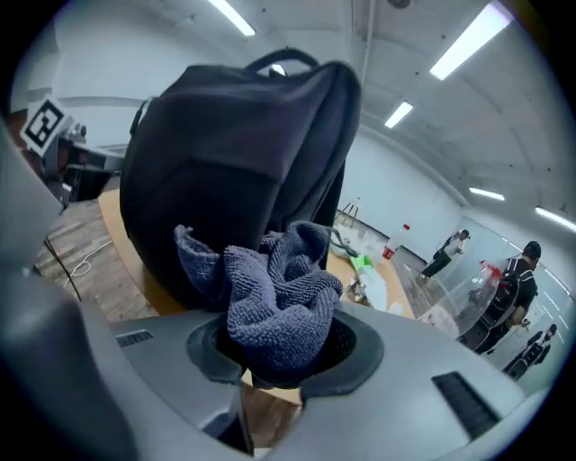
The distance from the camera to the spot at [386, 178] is 136.7 in.
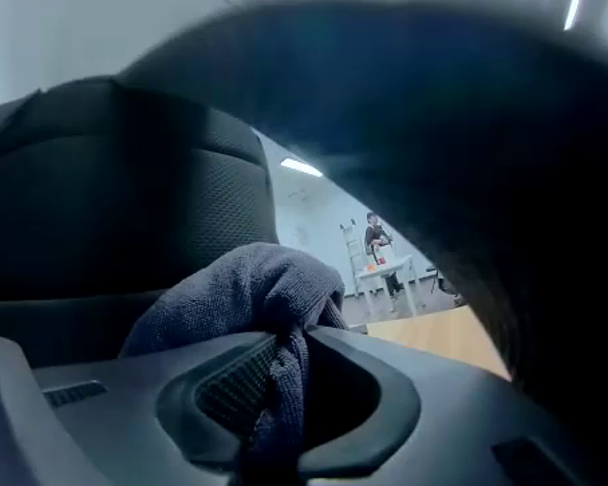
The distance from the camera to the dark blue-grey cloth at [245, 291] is 4.1 in.
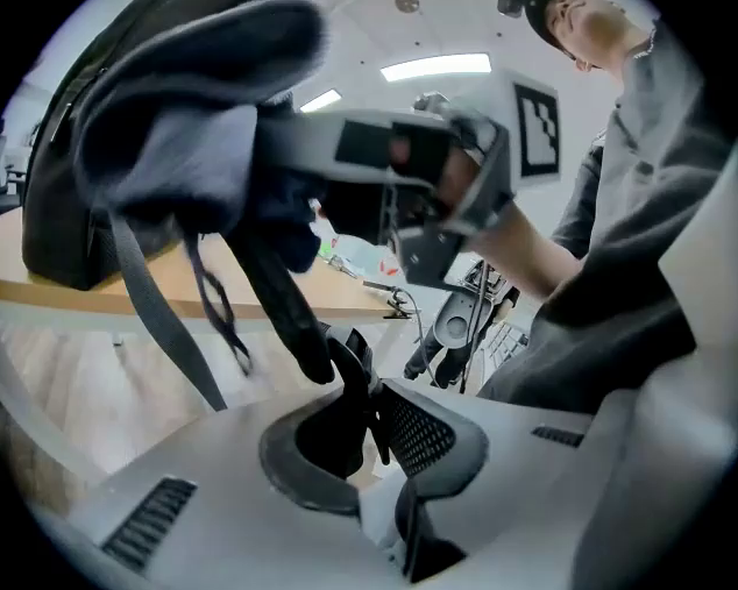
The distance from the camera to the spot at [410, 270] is 5.1 in.
